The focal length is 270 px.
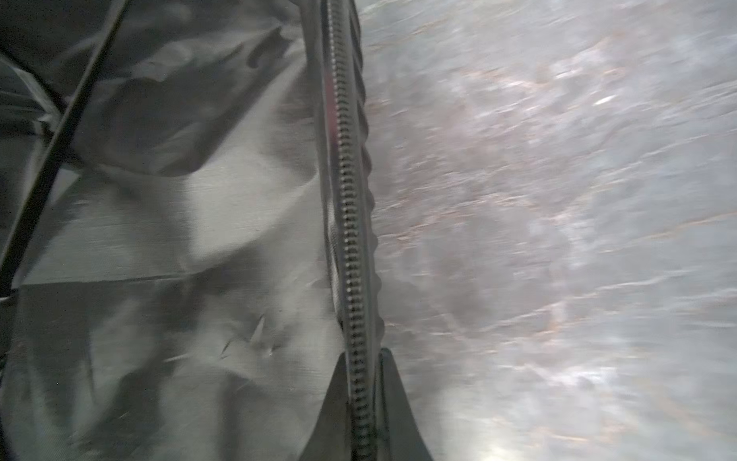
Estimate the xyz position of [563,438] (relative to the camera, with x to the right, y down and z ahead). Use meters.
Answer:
(0.096, 0.095, 0.136)

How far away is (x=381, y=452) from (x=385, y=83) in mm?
186

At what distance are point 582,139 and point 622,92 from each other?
0.031m

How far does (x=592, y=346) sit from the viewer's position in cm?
13.7

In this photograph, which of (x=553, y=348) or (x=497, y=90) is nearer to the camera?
(x=553, y=348)

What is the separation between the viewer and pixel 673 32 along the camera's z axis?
0.142m

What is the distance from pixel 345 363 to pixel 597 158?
162mm

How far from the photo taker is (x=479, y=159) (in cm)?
16.1

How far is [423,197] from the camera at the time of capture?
0.547ft

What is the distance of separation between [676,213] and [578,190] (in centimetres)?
4.2

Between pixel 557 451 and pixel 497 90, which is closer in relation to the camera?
pixel 557 451

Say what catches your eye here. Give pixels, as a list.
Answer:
- zipper track [348,196]

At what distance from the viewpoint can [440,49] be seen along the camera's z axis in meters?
0.175

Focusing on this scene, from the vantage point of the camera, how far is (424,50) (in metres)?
0.178

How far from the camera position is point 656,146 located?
13.8 cm

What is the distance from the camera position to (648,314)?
5.20 inches

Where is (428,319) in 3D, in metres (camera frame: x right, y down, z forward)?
(0.035, 0.048, 0.158)
